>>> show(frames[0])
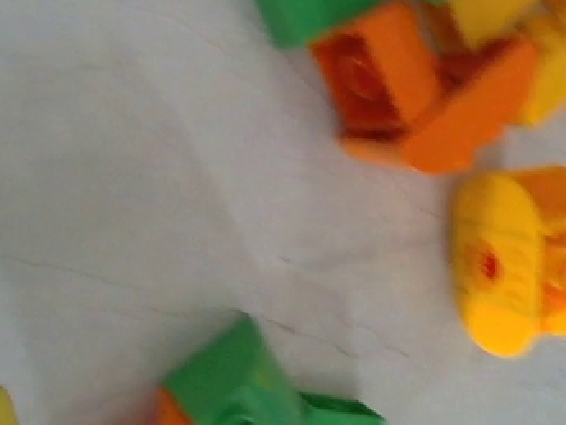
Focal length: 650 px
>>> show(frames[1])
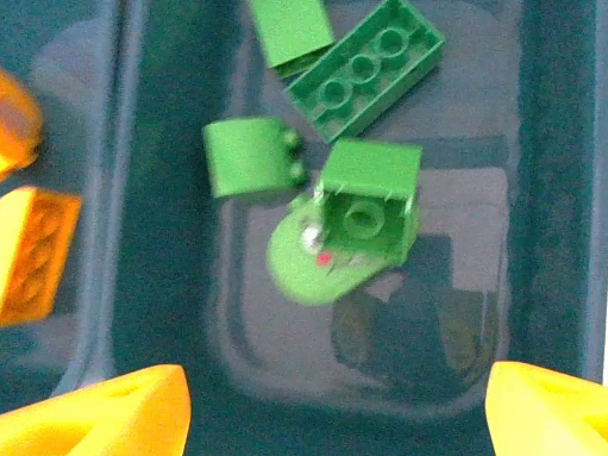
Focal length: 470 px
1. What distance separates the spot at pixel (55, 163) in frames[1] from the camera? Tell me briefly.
0.254 meters from the camera.
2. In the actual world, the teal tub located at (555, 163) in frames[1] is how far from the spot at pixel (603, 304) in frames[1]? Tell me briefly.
My estimate is 0.056 meters.
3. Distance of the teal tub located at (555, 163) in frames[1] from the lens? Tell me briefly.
Roughly 0.164 meters from the viewpoint.
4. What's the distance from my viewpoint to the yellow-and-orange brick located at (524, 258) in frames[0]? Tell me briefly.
Roughly 0.202 meters from the viewpoint.
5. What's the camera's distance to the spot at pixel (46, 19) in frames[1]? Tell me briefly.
Roughly 0.261 meters.
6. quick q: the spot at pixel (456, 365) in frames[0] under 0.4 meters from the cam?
yep
